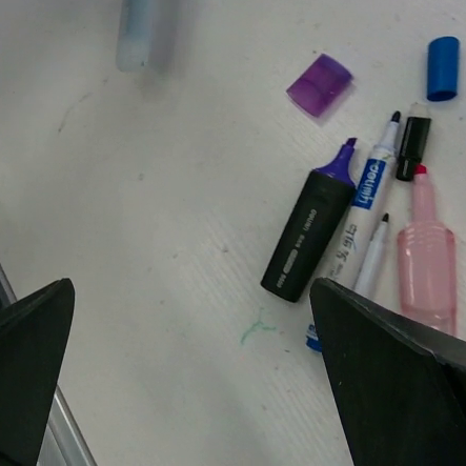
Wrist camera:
> Find: distance between gripper tips and the pink highlighter. (Unit: cm) Leave out the unit.
13.0
> At what distance from the camera does the white marker at x=363, y=218 appear, in cm? Leave out the unit.
22.0
> Operator question: is the white marker at x=363, y=218 on the right of the gripper? Yes or no?
yes
